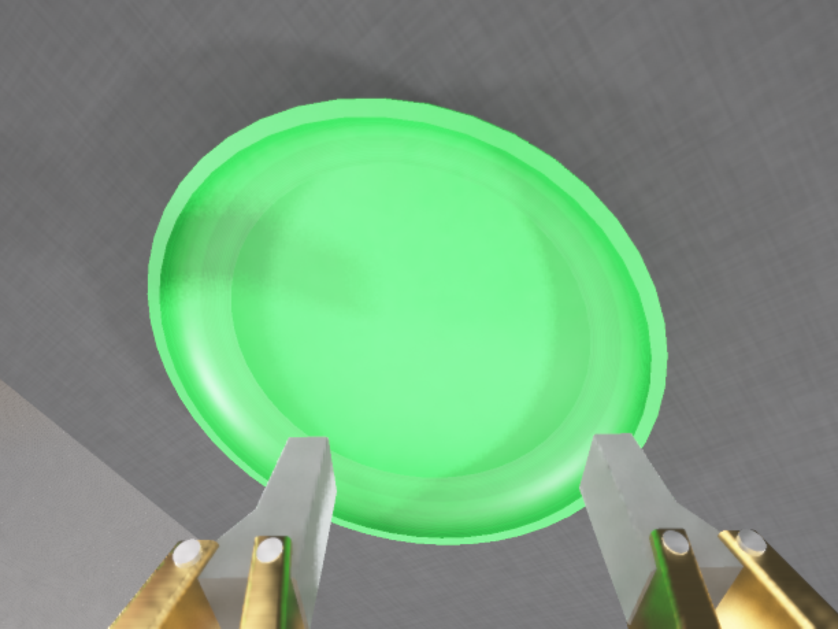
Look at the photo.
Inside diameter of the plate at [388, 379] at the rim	0.173 m
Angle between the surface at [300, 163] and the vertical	58°
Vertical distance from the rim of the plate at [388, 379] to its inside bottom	0.019 m
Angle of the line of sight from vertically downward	32°
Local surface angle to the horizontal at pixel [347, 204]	0°
